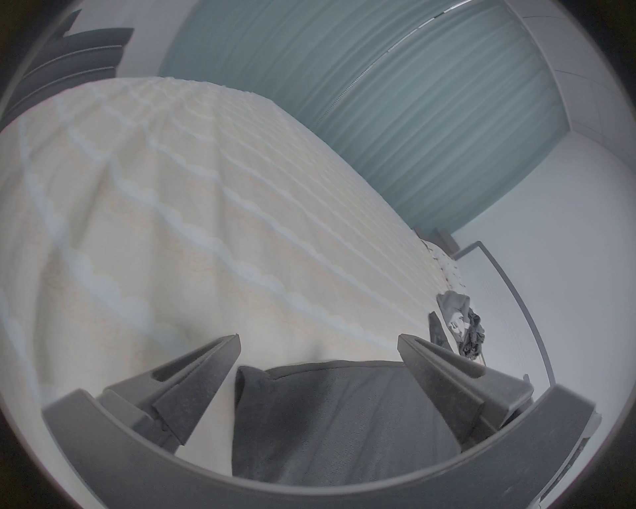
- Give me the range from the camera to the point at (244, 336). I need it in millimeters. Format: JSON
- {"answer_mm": 110}
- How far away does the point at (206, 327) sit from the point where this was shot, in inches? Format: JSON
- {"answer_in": 3.7}
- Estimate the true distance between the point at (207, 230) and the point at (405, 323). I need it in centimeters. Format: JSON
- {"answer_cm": 34.3}
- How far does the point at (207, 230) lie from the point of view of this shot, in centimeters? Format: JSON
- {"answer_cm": 13.3}
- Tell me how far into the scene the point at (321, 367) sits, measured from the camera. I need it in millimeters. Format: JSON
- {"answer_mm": 123}
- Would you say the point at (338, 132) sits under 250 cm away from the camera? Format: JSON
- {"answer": true}
